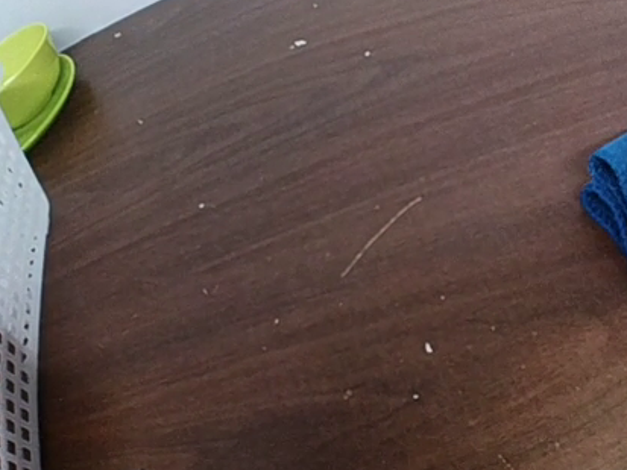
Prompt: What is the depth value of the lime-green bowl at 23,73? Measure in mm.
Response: 361 millimeters

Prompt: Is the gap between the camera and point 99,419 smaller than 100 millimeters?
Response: no

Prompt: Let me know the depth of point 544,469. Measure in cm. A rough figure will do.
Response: 17 centimeters

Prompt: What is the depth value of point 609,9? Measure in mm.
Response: 285 millimeters

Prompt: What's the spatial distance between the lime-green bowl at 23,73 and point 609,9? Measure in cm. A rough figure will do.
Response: 44 centimeters

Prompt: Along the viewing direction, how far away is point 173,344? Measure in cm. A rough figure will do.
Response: 25 centimeters

